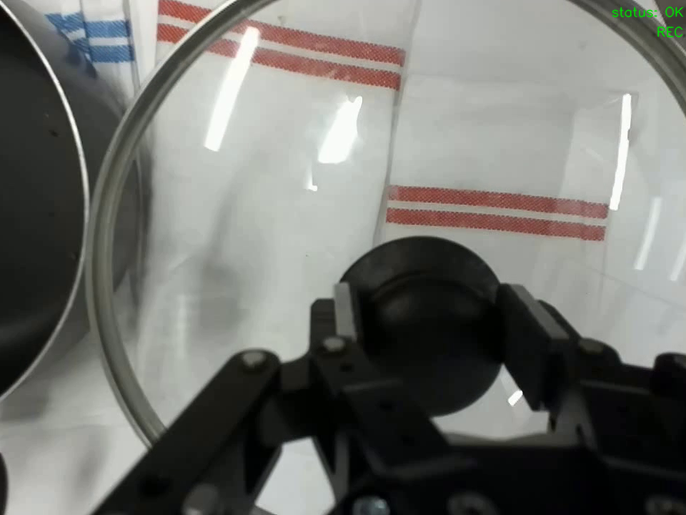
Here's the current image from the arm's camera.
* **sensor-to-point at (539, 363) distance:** 13.7 cm
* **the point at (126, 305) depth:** 33.5 cm
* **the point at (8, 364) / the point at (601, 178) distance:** 38.3 cm
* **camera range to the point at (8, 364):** 30.9 cm
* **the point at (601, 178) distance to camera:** 33.8 cm
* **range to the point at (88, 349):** 34.1 cm
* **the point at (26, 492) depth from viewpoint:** 35.8 cm
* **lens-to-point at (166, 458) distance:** 8.9 cm
